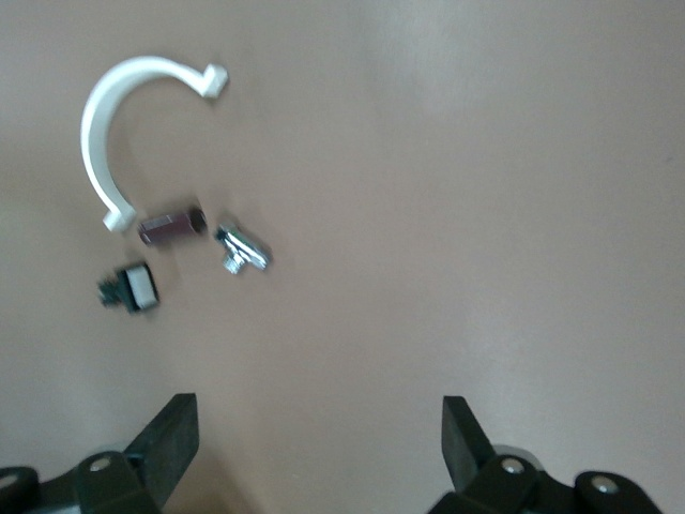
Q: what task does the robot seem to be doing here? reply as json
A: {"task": "picking up or sorting small parts on a flat surface"}
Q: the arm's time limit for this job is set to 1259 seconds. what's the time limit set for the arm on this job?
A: the time limit is 1259 seconds.
Q: Is the spot at pixel column 658, row 138 less than 0.5 m from the camera?
A: yes
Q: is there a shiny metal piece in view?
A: yes, there's a small shiny silver metal fitting.
Q: Tell me how far into the scene the spot at pixel column 528, row 115 sits, measured from the camera. (Unit: m)
A: 0.359
Q: how about the spot at pixel column 163, row 257, is it farther than 0.3 m from the camera
A: yes
Q: Find the distance between the white curved clip at pixel column 94, row 129 and the camera. (Unit: m)
A: 0.420
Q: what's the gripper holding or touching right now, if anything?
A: nothing, it's open and empty
